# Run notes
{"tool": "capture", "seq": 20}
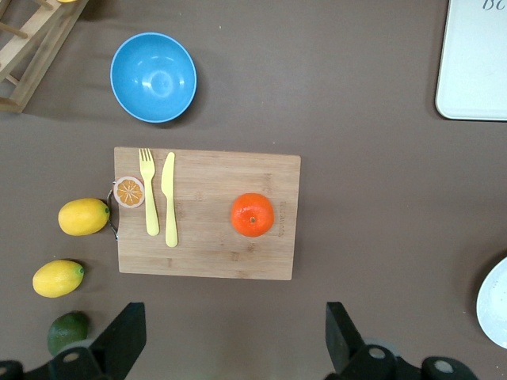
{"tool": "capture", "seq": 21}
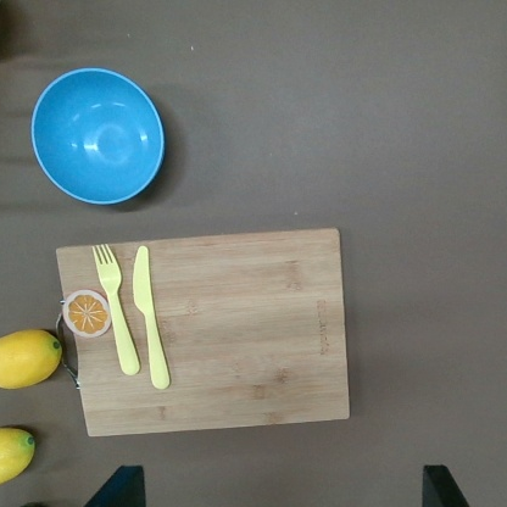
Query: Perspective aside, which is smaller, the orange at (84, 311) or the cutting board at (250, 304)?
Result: orange
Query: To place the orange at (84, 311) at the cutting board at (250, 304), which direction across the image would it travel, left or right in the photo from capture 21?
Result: right
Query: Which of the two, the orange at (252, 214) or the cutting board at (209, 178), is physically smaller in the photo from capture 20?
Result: orange
